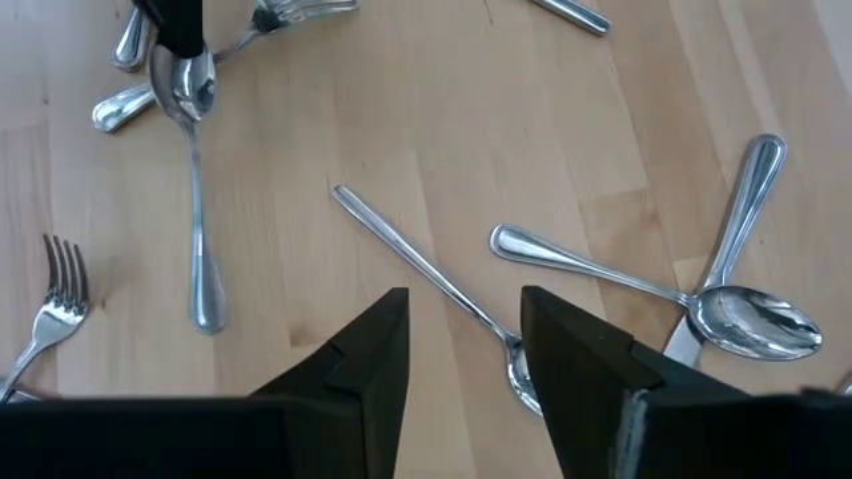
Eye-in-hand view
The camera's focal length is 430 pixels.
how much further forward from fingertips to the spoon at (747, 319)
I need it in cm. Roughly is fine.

About 11 cm.

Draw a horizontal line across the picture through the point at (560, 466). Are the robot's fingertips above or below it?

The robot's fingertips appear above the point at (560, 466) in the picture.

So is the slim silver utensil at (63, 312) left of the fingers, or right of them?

Confirmed: left.

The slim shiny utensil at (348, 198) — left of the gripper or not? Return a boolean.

true

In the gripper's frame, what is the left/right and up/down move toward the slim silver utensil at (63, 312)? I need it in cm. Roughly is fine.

You'd move 23 cm left and 8 cm down.

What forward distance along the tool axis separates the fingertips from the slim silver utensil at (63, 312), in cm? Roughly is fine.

13 cm ahead.

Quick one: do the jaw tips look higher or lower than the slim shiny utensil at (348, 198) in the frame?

In the frame, the jaw tips appear lower than the slim shiny utensil at (348, 198).

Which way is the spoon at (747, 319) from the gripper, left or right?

Right for the spoon at (747, 319).

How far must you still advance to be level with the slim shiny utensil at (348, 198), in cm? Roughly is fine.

Around 16 cm to go.

